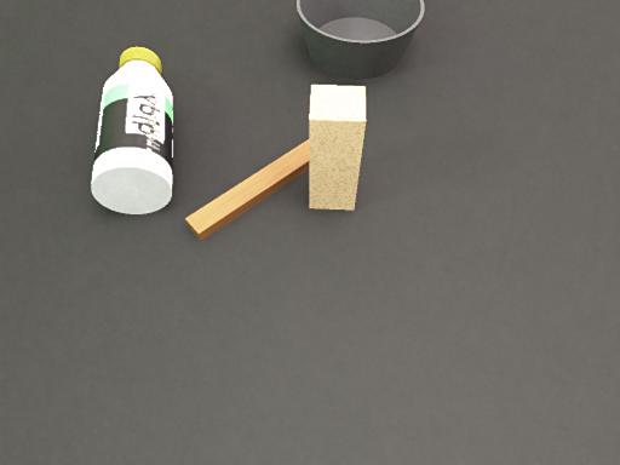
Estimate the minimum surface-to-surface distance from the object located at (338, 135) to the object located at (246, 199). approx. 0.7 cm
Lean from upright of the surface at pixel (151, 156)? approx. 46°
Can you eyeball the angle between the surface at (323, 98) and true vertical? approx. 90°
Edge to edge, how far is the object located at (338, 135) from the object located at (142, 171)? approx. 8.6 cm
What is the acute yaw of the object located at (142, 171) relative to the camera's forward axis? approx. 9°
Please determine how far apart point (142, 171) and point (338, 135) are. approx. 11.9 cm
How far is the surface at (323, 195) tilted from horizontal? approx. 90°
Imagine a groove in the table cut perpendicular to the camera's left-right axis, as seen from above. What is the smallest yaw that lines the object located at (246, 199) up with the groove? approx. 48°
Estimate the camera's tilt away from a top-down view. approx. 33°
